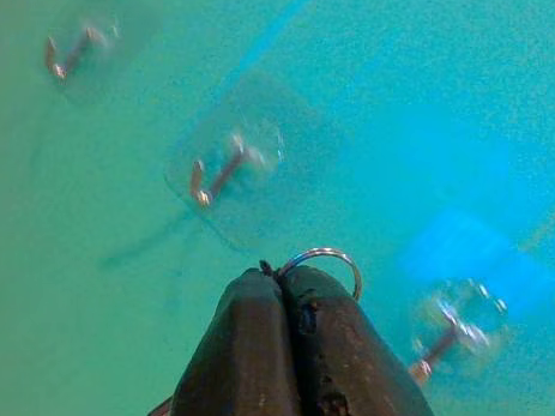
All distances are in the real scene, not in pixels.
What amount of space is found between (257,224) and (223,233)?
0.02m

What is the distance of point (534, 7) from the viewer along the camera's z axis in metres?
0.19

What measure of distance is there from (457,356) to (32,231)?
0.674 ft

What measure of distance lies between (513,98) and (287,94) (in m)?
0.09

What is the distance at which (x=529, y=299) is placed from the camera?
164 millimetres

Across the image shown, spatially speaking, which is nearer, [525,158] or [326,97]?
[525,158]

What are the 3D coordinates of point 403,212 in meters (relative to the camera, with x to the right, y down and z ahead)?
(0.047, 0.002, 0.185)

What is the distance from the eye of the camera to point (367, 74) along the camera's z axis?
0.671 feet

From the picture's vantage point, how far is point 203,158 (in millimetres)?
219

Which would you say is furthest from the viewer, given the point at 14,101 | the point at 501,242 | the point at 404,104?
the point at 14,101

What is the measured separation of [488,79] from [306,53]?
7.4cm

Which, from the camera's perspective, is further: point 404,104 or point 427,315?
point 404,104

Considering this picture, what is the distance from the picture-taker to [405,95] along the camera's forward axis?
19.7 cm

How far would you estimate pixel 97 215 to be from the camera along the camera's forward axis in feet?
0.76

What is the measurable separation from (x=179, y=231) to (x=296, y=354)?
0.497ft

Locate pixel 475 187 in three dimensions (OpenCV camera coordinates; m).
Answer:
(0.070, -0.007, 0.179)

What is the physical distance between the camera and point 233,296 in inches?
3.07

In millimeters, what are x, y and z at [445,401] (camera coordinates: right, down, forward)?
(56, 64, 163)

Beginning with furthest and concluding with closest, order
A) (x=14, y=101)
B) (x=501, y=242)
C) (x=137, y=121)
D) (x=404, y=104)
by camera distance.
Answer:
(x=14, y=101) → (x=137, y=121) → (x=404, y=104) → (x=501, y=242)

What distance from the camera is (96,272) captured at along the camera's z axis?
0.732 feet

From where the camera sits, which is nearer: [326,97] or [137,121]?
[326,97]

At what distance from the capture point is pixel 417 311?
173 millimetres

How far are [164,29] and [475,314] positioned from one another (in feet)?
0.64
